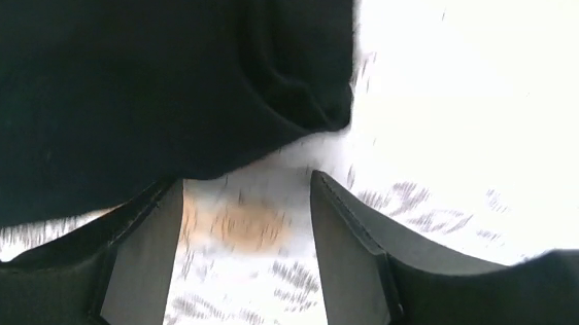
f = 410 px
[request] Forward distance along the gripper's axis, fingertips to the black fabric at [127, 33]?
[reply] 2.3cm
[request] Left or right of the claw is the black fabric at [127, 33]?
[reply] Left
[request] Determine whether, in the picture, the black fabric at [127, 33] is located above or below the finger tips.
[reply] Above
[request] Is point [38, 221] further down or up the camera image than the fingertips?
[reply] Down
